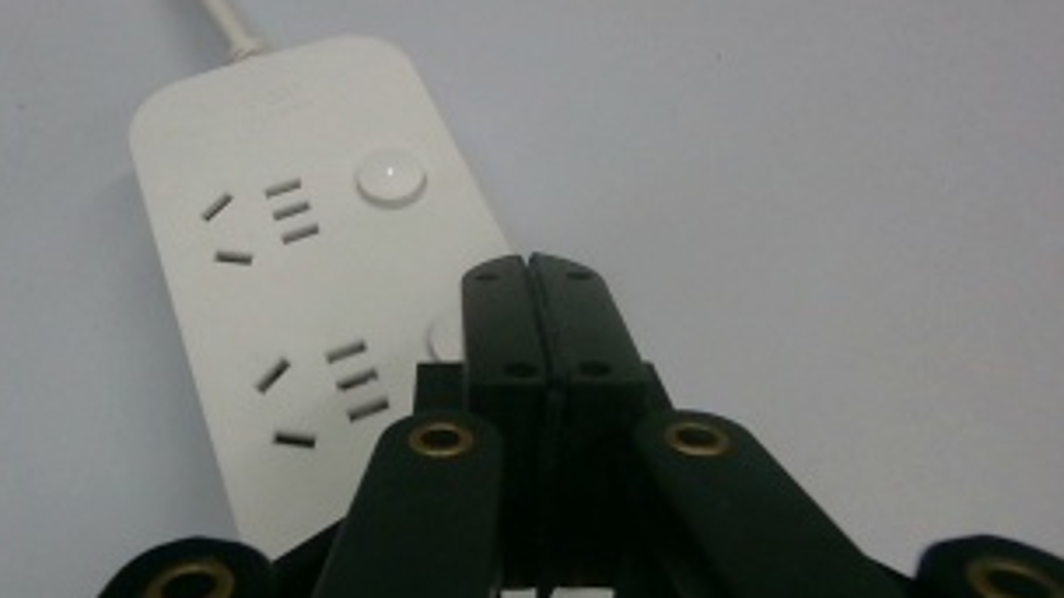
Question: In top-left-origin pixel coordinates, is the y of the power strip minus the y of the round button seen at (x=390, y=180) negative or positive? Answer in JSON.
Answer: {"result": "positive"}

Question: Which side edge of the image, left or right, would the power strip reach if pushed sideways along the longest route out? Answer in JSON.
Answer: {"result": "right"}

